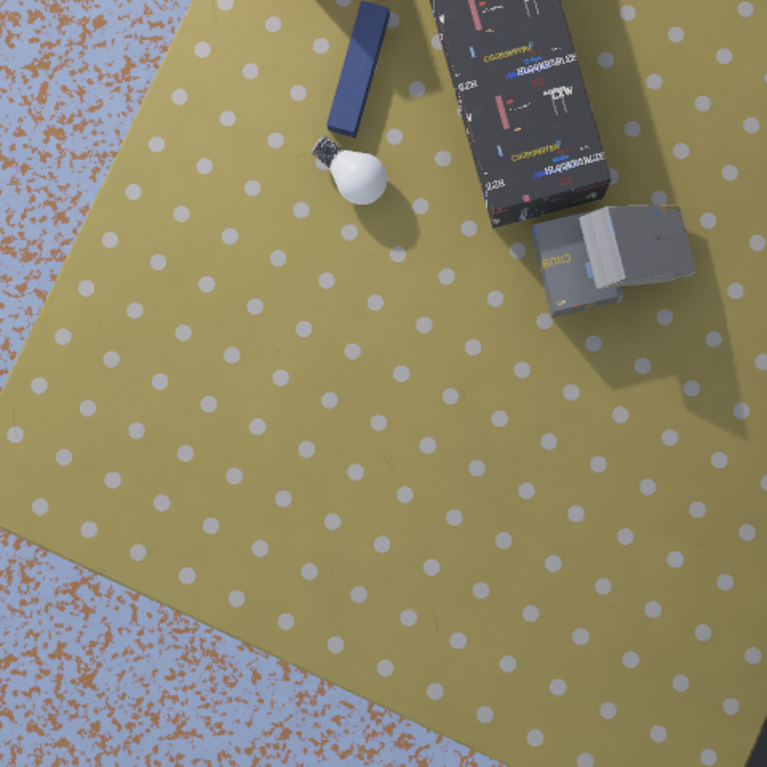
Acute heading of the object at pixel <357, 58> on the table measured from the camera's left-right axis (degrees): 75
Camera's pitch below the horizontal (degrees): 84
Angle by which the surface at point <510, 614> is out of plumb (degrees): 90
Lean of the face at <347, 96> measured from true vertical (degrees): 90
